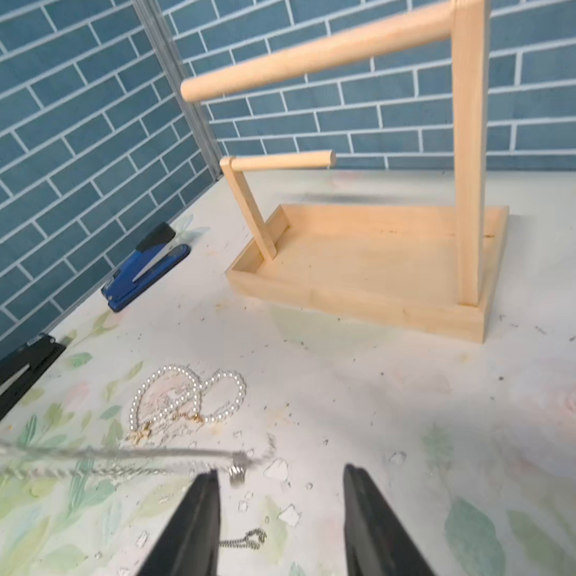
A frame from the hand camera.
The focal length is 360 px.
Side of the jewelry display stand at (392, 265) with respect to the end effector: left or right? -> Right
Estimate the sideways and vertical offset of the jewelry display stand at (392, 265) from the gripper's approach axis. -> Right by 14.4 centimeters, then down by 9.2 centimeters
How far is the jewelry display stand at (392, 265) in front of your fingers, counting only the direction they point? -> 33.8 centimeters
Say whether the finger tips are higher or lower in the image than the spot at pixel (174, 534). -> Higher
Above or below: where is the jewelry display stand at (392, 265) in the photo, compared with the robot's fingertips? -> Above
